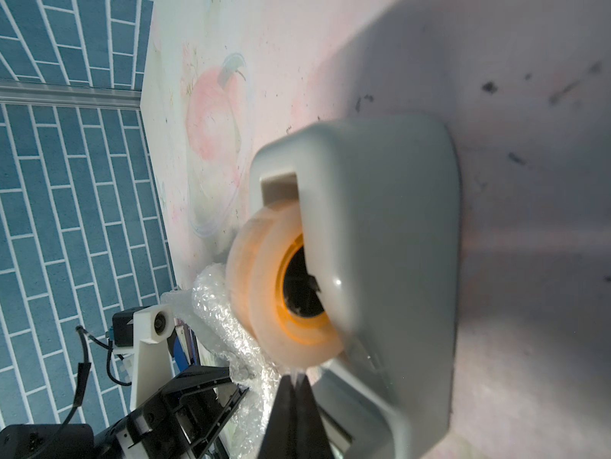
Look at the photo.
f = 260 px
Find which of the spot at pixel (550, 401) and the spot at pixel (39, 303) lies farther from the camera. -> the spot at pixel (39, 303)
Find which of the spot at pixel (537, 82) and the spot at pixel (38, 195) lies farther from the camera. -> the spot at pixel (38, 195)
Find which of the spot at pixel (132, 116) and the spot at pixel (495, 107) lies farther from the camera. -> the spot at pixel (132, 116)
